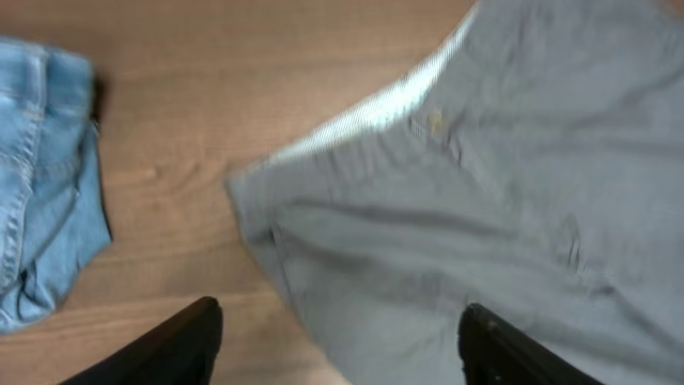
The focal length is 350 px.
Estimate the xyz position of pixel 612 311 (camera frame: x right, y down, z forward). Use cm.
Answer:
(27.1, 11.9, 34.6)

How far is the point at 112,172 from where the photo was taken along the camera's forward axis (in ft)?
1.049

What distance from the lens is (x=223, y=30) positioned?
33.8cm

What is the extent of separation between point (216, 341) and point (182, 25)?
0.339 m

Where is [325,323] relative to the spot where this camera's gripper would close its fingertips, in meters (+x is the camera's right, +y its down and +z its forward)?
(-0.016, 0.088, 0.229)

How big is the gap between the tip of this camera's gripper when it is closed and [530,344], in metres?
0.047

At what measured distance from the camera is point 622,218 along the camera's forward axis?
35.4 cm

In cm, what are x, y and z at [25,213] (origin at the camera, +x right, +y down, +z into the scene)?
(-24.5, 1.5, 26.5)

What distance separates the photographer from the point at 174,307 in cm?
31.5

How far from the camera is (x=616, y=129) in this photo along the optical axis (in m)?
0.361

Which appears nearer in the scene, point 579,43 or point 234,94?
point 234,94

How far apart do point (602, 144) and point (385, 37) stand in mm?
251

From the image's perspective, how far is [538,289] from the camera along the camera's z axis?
342mm

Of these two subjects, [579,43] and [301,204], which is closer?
[301,204]

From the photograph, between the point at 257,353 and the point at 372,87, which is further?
the point at 372,87

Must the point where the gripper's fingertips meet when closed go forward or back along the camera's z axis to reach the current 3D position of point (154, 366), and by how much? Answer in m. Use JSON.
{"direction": "back", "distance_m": 0.033}

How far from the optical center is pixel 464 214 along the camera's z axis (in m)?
0.342

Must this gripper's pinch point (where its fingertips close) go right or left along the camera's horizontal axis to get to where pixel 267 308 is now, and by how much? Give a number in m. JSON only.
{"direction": "left", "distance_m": 0.069}

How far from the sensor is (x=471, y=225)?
34.2 centimetres

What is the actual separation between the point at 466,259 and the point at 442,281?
3.2cm

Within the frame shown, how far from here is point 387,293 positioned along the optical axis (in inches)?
13.01

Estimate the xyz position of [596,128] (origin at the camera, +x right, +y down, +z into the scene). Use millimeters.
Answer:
(265, -68, 359)

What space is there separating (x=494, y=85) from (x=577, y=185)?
134 millimetres

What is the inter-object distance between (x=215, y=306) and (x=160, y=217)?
0.866ft

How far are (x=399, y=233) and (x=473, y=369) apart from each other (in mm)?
251
